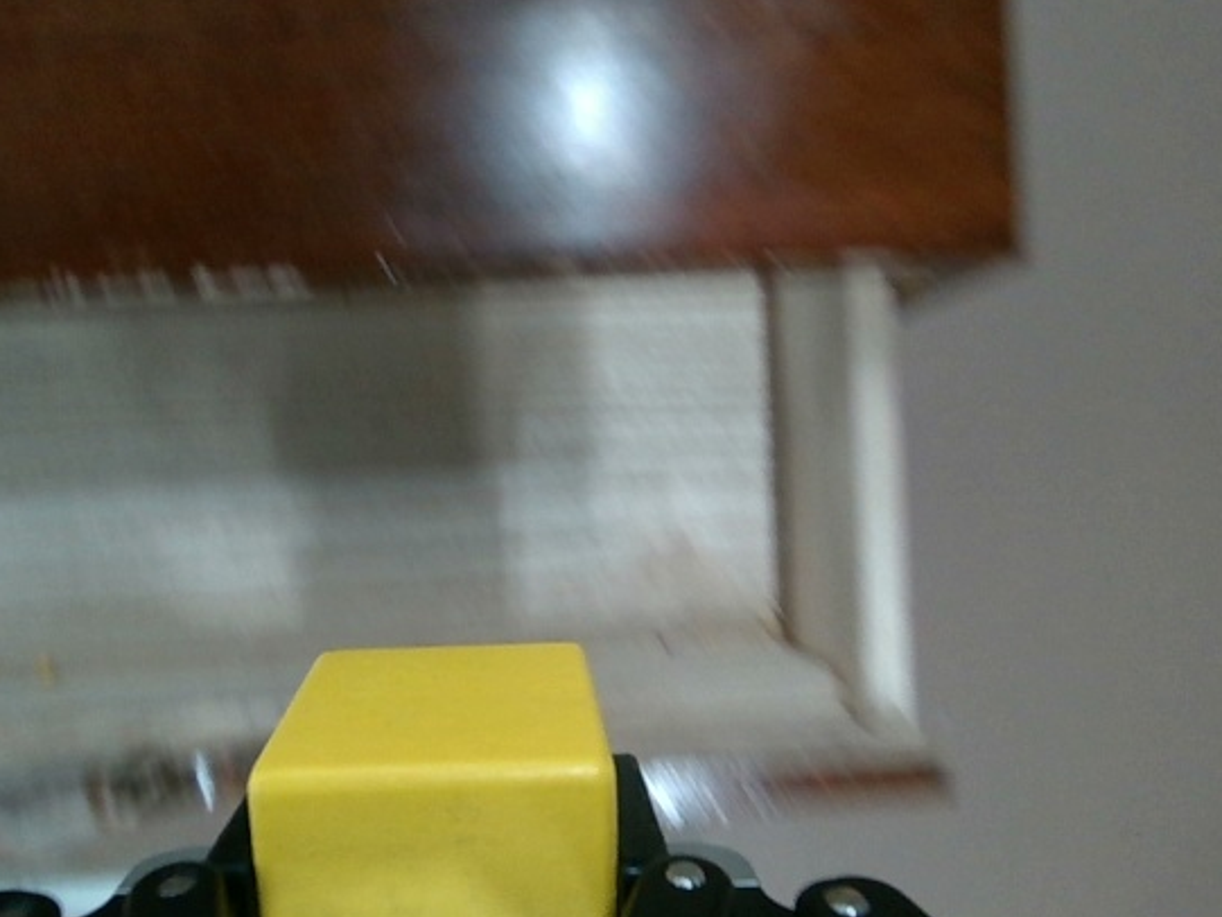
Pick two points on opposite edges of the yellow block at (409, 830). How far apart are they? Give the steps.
True size ≈ 5.0 cm
Edges: (254, 830), (615, 830)
Size in pixels = 615 − 254 = 361 px
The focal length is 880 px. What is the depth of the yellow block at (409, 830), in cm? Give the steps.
Distance = focal length × true size ÷ size in pixels = 880 × 5.0 ÷ 361 = 12.2 cm
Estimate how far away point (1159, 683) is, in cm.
37.0
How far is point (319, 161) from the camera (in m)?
0.167
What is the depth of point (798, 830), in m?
0.367
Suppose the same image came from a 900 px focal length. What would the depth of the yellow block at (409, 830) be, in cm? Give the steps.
Distance = focal length × true size ÷ size in pixels = 900 × 5.0 ÷ 361 = 12.5 cm
